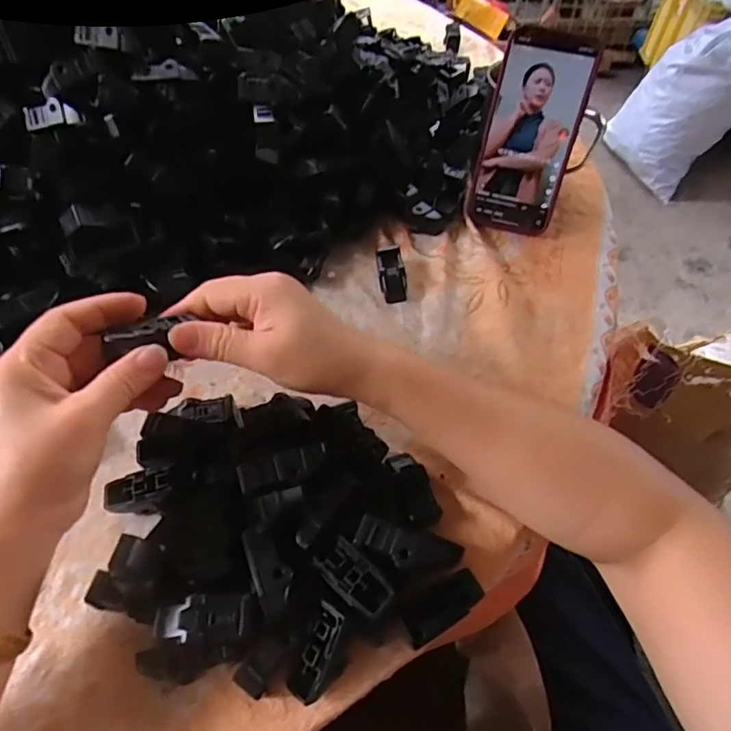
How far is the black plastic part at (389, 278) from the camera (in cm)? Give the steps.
Edges: (387, 248), (396, 303)
True span across the view: about 4.7 cm
Span in the image = sqrt((396 - 387)^2 + (303 - 248)^2) = 56 px
Focal length: about 530 px
Depth = focal length * true span / span in the image = 530 * 4.7 / 56 = 44.5 cm
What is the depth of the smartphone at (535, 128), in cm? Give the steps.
Edges: (567, 32), (516, 232)
True span across the view: about 17.5 cm
Span in the image = sqrt((567 - 516)^2 + (232 - 32)^2) = 206 px
Depth = focal length * true span / span in the image = 530 * 17.5 / 206 = 45.0 cm
